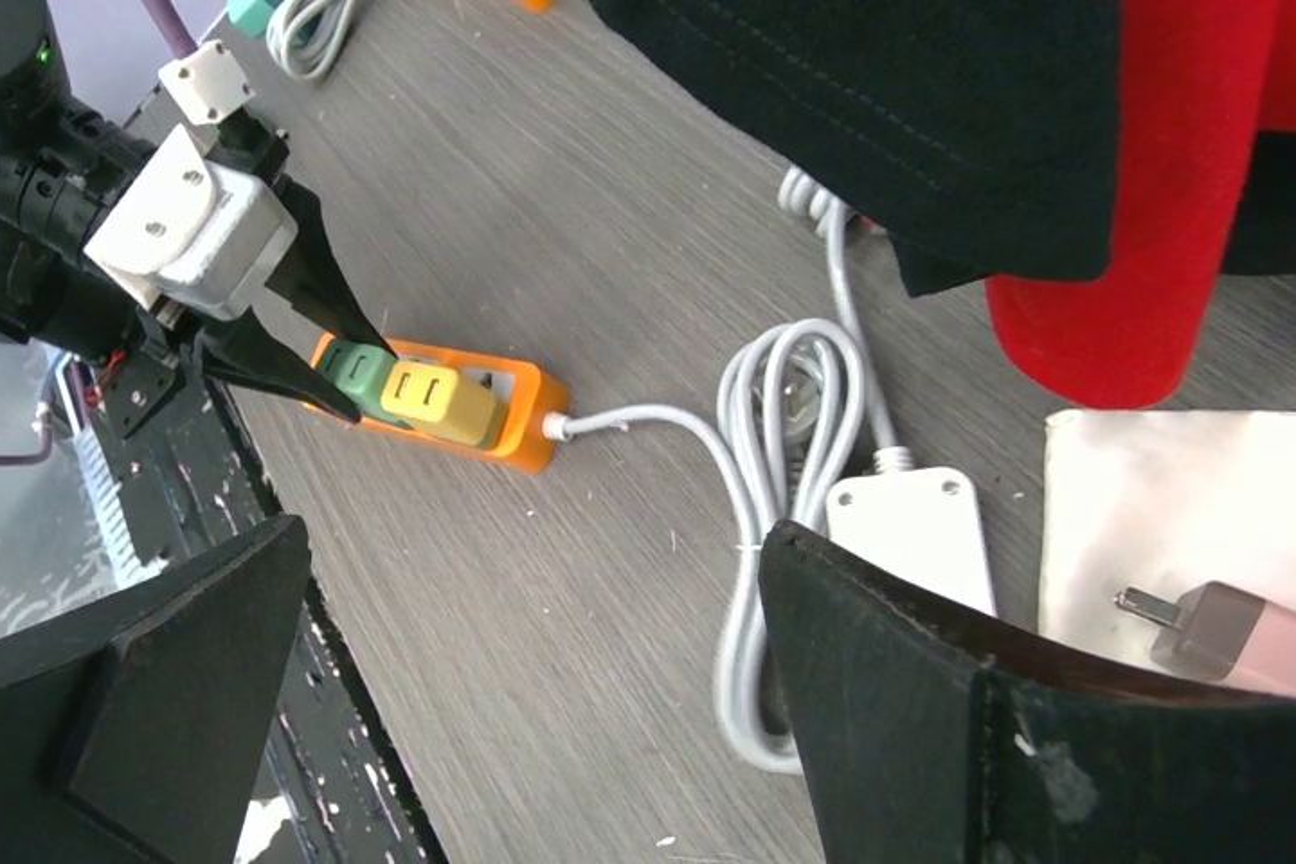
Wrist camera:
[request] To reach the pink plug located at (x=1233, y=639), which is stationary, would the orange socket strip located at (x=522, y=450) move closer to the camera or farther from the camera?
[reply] closer
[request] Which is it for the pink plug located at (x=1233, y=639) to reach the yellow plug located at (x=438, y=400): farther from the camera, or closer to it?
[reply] farther
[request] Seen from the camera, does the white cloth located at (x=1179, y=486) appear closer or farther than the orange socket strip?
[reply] closer
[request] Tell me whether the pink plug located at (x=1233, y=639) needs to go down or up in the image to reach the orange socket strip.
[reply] up
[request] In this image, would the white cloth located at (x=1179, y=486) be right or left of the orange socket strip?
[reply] right
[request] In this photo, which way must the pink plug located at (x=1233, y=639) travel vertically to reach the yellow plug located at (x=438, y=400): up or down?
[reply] up
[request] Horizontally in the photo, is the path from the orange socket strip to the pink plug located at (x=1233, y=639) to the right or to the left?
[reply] right
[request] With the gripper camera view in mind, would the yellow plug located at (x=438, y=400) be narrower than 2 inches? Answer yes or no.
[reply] yes
